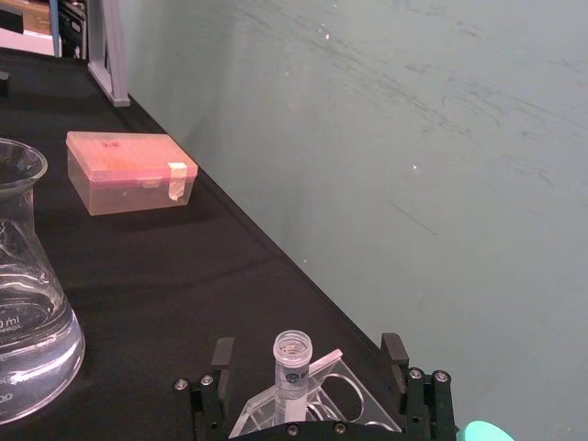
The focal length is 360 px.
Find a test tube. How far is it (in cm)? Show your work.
Location: (292, 346)
Opposite edges: (276, 377), (307, 377)
Span in pixels = 307 - 276 = 31 px
Real span ≈ 1.5 cm
Depth = focal length * real span / span in pixels = 360 * 1.5 / 31 = 17.4 cm
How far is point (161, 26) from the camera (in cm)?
122.3
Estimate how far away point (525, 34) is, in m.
0.52
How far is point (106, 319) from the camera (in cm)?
28.6
